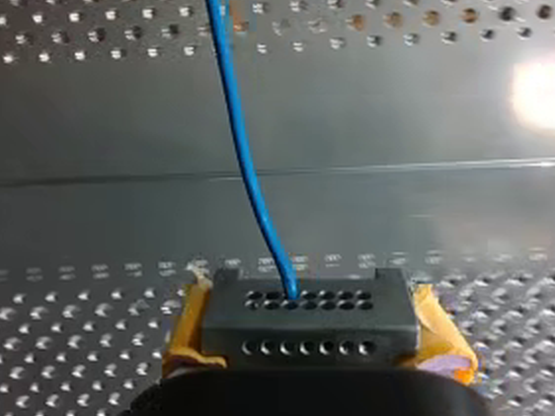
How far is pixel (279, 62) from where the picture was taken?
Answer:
330 mm
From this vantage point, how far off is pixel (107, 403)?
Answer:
380 mm
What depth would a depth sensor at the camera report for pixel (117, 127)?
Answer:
341 mm
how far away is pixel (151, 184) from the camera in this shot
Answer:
348 mm
